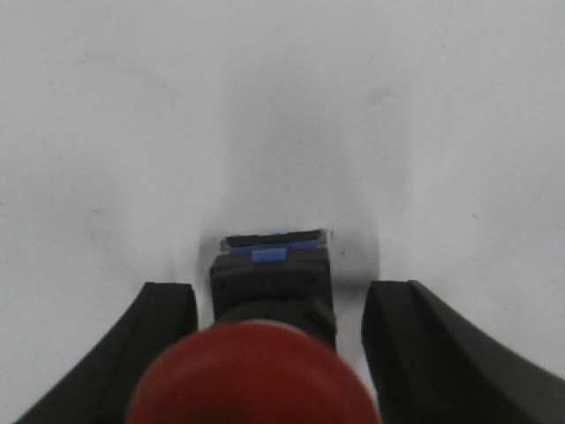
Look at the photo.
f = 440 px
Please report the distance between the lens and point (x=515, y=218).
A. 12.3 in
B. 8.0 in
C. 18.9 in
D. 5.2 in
D

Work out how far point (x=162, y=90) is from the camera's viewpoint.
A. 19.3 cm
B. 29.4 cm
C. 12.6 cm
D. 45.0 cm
C

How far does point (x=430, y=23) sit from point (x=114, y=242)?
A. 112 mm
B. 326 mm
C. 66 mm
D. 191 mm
A

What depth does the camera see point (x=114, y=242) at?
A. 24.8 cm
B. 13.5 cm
B

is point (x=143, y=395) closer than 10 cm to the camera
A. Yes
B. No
A

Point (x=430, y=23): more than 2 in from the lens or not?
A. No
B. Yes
B

